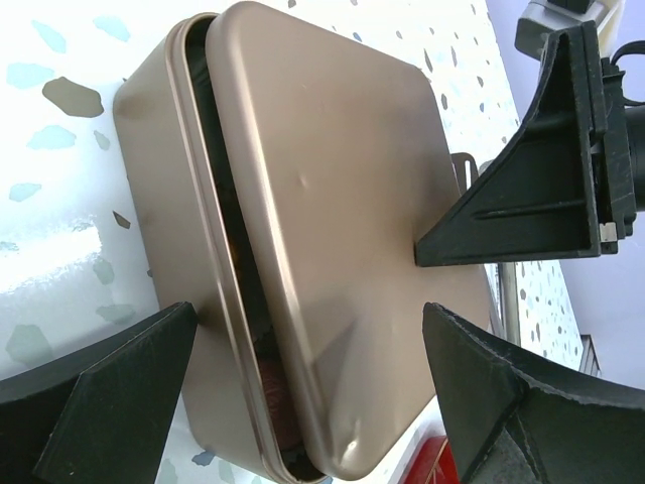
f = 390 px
### 20cm: is pixel column 469, row 420 farther than that from the camera?
no

### What's the distance between pixel column 8, row 343 and pixel column 571, row 242? Use a full sentence.
Taking depth into account, pixel column 8, row 343 and pixel column 571, row 242 are 22.7cm apart.

### Which one is deeper in the image, pixel column 438, row 150 or pixel column 511, row 232? Use a full sentence.
Comparing pixel column 438, row 150 and pixel column 511, row 232, the more distant object is pixel column 438, row 150.

